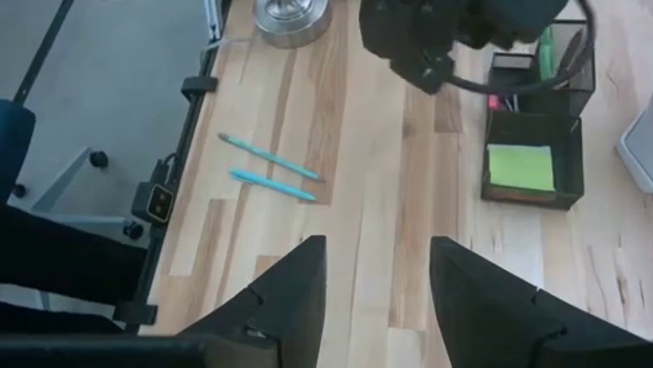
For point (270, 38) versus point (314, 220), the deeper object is point (270, 38).
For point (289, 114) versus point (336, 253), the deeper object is point (289, 114).
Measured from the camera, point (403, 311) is 0.495 metres away.
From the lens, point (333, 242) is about 0.544 metres away.
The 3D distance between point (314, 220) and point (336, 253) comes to 0.055 metres.
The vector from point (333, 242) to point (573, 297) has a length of 0.287 metres.
